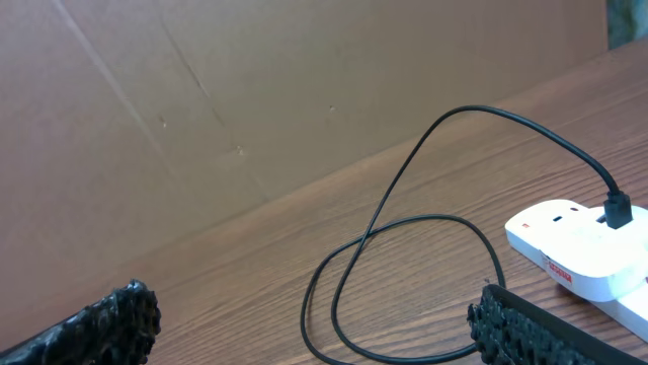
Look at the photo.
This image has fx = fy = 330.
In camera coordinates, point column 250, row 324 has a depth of 38 cm.
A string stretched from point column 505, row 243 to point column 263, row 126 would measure 44 cm.
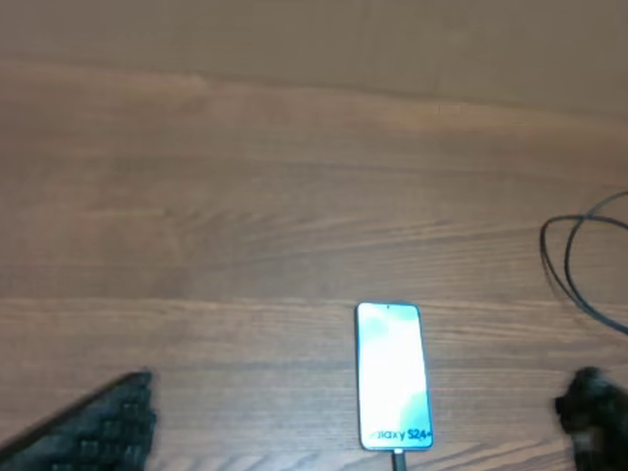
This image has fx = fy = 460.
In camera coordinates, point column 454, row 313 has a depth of 55 cm.
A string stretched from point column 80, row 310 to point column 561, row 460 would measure 53 cm.
